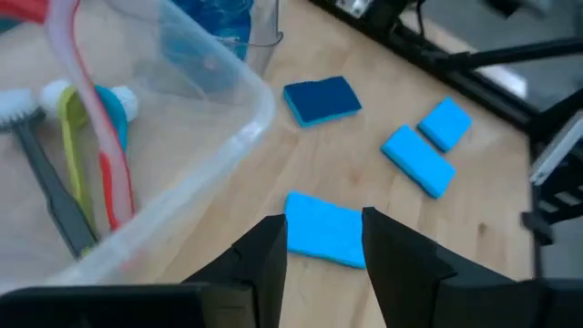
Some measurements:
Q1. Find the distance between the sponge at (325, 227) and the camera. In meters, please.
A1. 0.320

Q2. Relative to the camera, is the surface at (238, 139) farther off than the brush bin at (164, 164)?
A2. no

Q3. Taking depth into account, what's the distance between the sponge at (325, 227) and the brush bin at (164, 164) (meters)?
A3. 0.185

